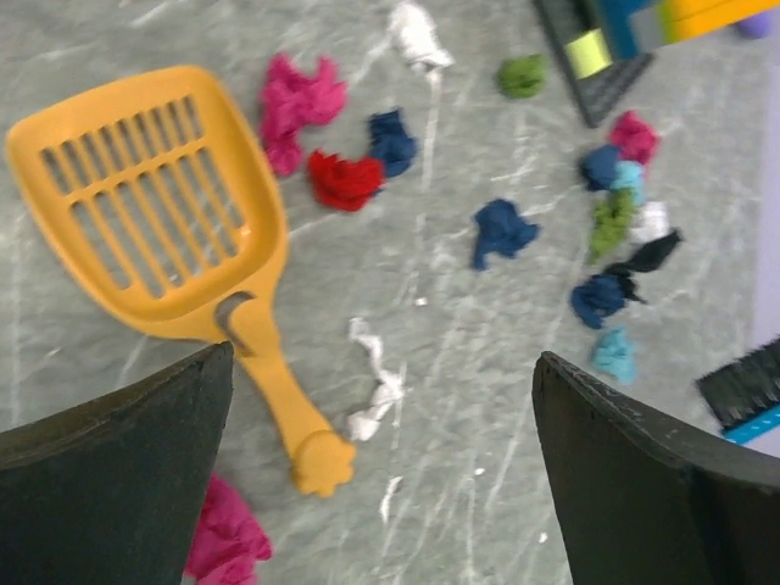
the slotted scoop horizontal offset from tool tip	left: 0.12 m
fingertips to the slotted scoop along approach axis	0.13 m
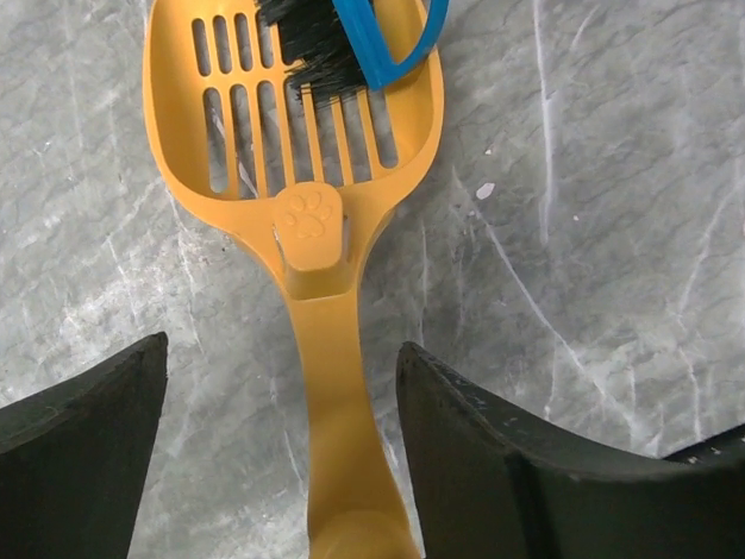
fingertips to the slotted scoop along approach axis	0.02 m
